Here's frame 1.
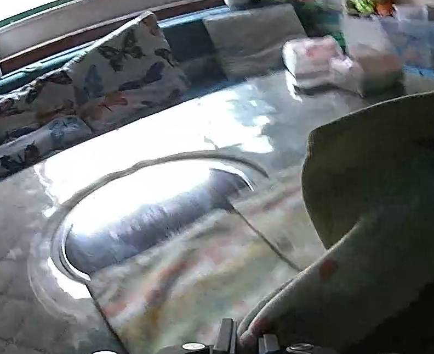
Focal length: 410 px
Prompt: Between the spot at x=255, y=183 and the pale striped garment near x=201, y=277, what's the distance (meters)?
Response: 0.16

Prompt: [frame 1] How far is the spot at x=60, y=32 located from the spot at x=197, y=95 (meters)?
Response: 1.25

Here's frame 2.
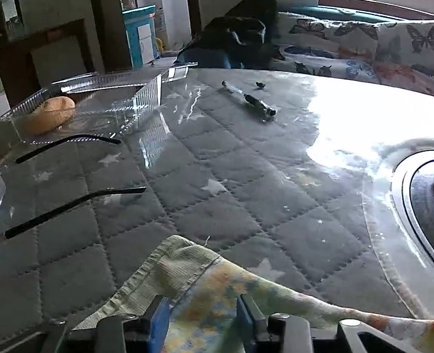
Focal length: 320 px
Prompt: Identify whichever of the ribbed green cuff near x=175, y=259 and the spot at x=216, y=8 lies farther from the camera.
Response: spot at x=216, y=8

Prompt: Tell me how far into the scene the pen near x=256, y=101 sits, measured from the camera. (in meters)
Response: 0.40

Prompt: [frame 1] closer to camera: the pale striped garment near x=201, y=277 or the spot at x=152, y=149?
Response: pale striped garment near x=201, y=277

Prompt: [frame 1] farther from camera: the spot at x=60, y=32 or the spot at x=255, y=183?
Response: spot at x=60, y=32

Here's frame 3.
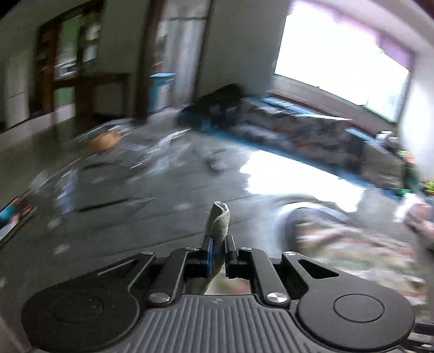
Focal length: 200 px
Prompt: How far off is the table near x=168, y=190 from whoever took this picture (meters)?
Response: 0.37

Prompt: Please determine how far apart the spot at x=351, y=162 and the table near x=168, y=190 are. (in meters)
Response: 2.09

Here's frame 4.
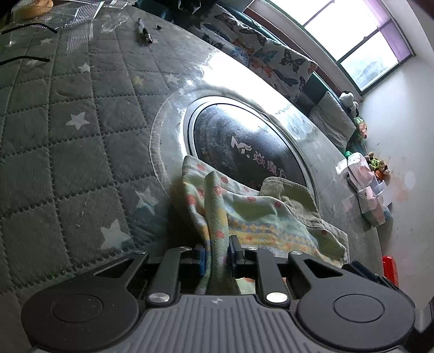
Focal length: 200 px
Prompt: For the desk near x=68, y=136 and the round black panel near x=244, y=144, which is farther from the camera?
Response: round black panel

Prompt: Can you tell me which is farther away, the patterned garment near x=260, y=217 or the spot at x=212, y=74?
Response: spot at x=212, y=74

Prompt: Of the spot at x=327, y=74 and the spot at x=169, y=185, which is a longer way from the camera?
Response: spot at x=327, y=74

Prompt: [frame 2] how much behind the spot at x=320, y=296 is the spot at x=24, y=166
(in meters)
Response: 0.16

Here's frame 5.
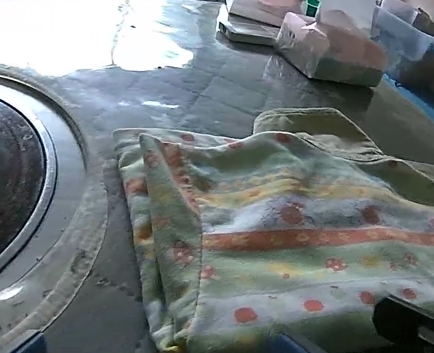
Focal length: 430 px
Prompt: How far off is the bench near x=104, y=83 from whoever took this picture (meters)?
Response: 0.35

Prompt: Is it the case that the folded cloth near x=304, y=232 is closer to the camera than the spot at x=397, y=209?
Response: Yes

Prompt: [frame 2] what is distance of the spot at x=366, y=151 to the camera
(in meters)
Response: 0.31

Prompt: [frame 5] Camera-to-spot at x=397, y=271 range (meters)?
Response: 0.23

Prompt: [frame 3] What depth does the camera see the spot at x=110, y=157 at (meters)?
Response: 0.43

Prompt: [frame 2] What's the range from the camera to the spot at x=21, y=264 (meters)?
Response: 0.20

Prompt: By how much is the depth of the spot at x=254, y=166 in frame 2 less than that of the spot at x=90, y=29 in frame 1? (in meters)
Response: 2.06

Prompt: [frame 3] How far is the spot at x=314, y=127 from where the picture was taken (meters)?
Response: 1.72

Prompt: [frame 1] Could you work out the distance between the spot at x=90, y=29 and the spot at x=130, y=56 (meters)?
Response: 0.55

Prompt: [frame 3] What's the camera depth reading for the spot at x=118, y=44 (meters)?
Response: 1.90

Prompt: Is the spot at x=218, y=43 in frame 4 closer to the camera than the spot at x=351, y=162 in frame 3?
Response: Yes

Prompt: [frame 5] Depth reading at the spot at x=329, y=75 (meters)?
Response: 0.49

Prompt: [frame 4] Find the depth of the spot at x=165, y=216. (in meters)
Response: 0.17

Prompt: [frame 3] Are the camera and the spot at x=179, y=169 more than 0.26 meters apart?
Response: Yes

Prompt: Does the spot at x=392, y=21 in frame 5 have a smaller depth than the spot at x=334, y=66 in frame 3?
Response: Yes

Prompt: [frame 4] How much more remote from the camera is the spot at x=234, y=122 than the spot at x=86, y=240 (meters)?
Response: 0.18

